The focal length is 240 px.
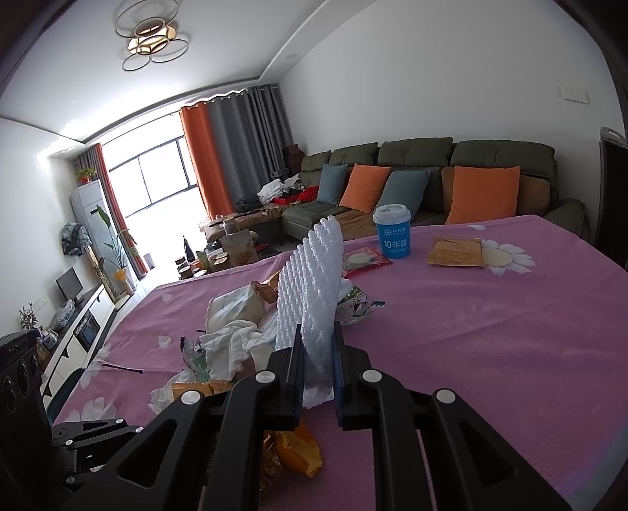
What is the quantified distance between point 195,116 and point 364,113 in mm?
2609

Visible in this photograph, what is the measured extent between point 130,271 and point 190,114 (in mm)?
2552

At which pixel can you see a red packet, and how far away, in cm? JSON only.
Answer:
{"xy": [364, 259], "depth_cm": 37.9}

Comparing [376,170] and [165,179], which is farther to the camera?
[165,179]

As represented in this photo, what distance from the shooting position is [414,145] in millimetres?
1504

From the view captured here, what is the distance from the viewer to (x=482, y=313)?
216 mm

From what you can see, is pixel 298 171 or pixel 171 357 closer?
pixel 171 357

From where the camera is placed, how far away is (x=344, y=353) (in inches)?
3.68

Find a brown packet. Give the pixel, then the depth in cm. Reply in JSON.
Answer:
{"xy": [455, 251], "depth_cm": 32.0}

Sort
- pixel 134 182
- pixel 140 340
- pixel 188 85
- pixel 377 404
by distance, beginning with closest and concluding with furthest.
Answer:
pixel 377 404 < pixel 140 340 < pixel 188 85 < pixel 134 182

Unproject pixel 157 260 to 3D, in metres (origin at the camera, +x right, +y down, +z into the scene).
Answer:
(-2.829, -0.213, 3.621)

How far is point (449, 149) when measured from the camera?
127.8cm

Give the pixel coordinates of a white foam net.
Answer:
[309, 286]

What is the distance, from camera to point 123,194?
10.026ft

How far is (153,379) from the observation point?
23.1 centimetres

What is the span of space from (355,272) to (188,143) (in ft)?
12.552

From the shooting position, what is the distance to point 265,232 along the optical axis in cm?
251.1

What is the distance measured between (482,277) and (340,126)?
9.063ft

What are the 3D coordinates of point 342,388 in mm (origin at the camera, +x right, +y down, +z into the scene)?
(9, 39, 75)

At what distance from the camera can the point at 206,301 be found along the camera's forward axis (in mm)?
381

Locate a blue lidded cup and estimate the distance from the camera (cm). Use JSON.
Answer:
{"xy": [392, 232], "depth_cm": 35.3}
